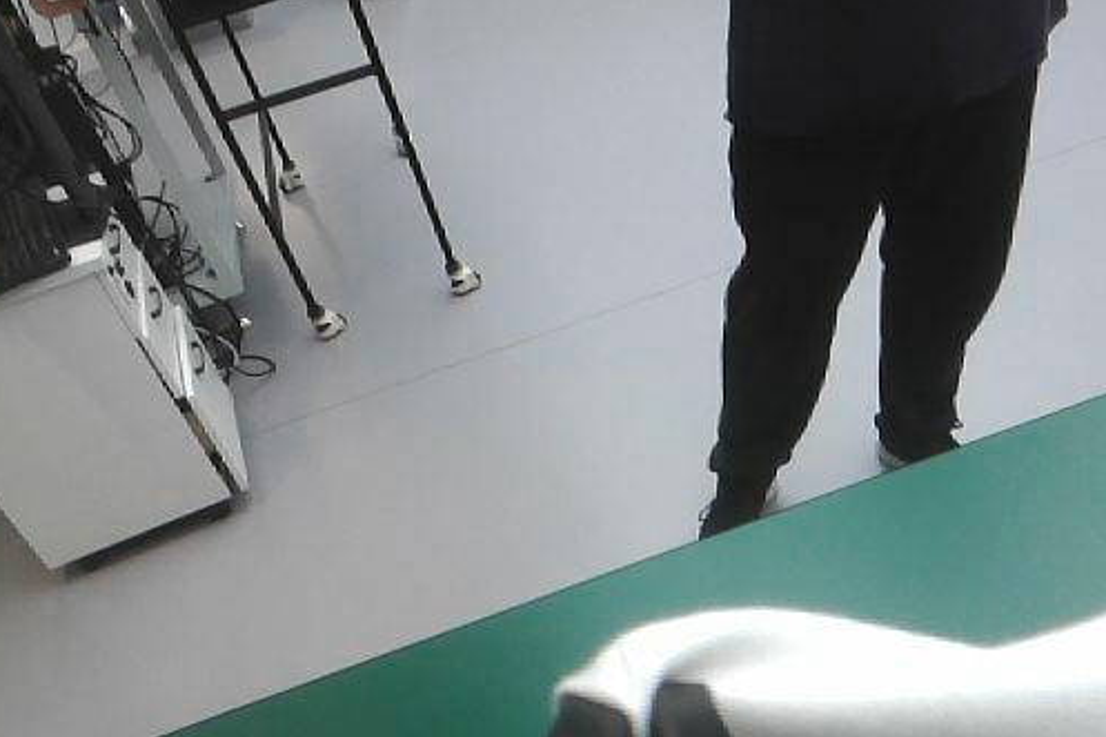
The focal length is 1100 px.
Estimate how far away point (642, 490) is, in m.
2.210
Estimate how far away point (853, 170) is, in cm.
142.6
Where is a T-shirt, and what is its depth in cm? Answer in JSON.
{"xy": [826, 63], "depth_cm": 130.1}
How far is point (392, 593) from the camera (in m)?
2.157
